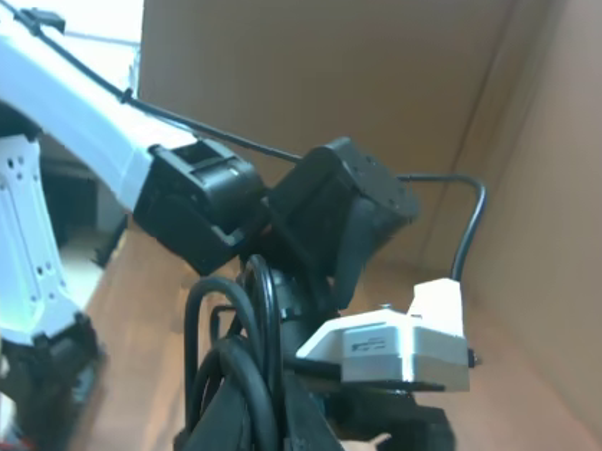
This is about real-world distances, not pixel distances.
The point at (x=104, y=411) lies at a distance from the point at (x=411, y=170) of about 29.1 in.
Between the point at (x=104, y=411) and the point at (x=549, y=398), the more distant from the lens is the point at (x=549, y=398).
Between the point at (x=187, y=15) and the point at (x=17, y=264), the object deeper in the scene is the point at (x=187, y=15).
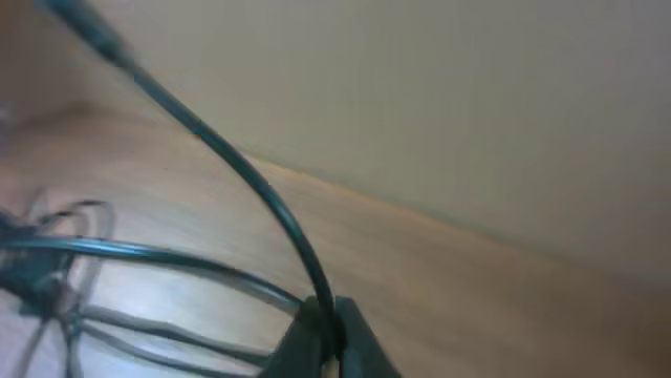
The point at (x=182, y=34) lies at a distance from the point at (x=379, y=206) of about 19.8 in.
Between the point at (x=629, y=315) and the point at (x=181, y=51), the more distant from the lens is the point at (x=181, y=51).
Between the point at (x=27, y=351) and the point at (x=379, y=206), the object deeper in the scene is the point at (x=379, y=206).
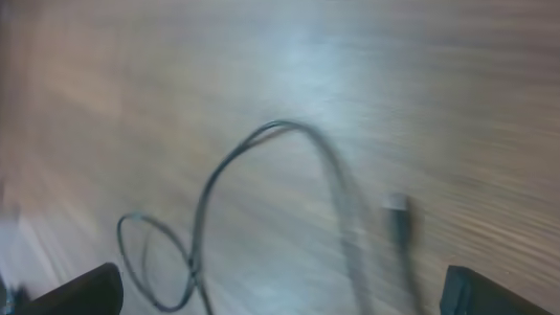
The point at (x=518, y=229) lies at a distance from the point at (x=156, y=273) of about 11.5 in.
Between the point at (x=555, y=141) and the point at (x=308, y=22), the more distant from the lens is the point at (x=308, y=22).
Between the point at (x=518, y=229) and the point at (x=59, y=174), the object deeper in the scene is the point at (x=59, y=174).
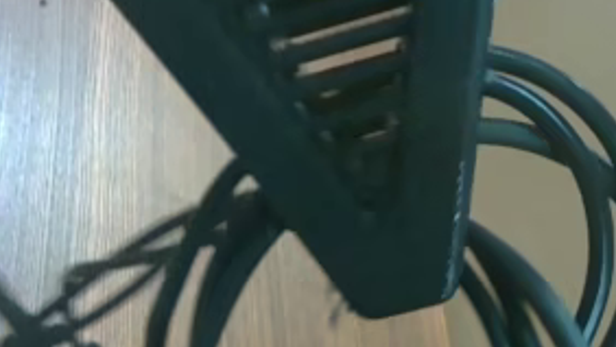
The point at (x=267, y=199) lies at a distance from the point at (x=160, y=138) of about 17.7 in.
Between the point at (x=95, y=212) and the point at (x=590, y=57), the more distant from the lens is the point at (x=590, y=57).
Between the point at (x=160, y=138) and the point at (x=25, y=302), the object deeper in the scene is the point at (x=160, y=138).
